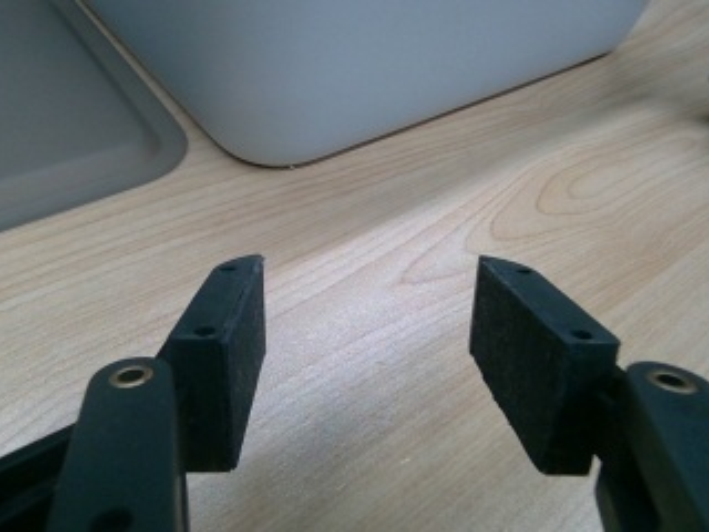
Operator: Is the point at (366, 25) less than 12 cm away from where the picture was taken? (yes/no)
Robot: No.
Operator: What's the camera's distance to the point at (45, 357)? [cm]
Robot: About 12.5 cm.
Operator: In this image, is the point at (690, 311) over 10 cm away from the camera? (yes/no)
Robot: Yes.
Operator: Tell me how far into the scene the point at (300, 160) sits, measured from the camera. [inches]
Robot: About 7.6 in.
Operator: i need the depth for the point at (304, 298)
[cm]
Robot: About 15.3 cm.
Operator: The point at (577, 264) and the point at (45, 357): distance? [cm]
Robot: About 17.9 cm.
